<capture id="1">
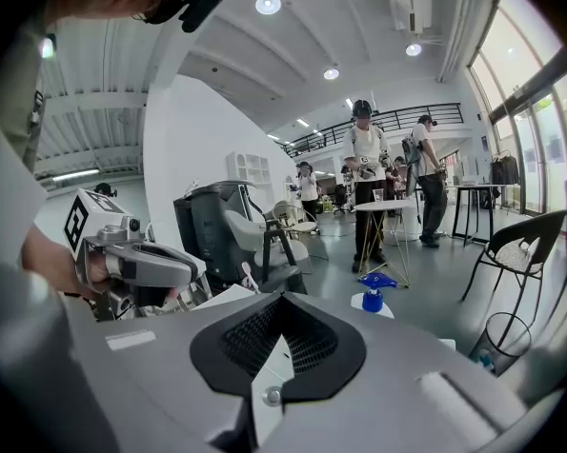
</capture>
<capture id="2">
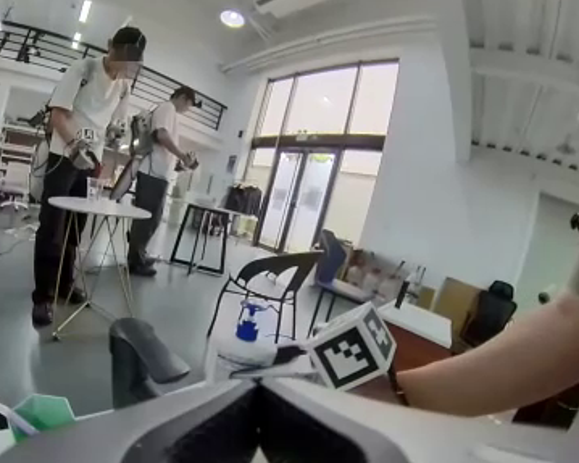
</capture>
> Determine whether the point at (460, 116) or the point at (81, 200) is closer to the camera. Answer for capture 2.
point at (81, 200)
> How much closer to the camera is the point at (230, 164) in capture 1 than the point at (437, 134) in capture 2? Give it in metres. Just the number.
0.81
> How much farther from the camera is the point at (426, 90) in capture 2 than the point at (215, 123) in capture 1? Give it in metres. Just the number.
1.21
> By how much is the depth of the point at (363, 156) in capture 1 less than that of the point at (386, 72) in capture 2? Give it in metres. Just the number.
3.08
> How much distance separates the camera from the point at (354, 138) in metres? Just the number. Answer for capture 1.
1.21
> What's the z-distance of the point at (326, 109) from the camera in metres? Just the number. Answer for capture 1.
5.40
